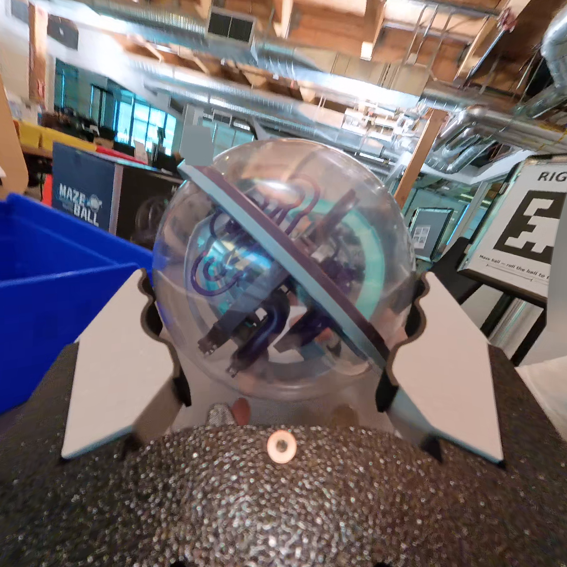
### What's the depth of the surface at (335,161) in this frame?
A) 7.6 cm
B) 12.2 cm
B)

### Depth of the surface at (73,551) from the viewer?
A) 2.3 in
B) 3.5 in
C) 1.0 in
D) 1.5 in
D)

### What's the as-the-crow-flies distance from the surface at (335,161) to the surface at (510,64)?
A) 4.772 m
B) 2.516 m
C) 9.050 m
A)

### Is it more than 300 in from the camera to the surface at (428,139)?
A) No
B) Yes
A)

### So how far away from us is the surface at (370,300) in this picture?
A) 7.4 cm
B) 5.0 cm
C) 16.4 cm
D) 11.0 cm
D)

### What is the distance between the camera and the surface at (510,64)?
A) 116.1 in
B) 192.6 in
A)

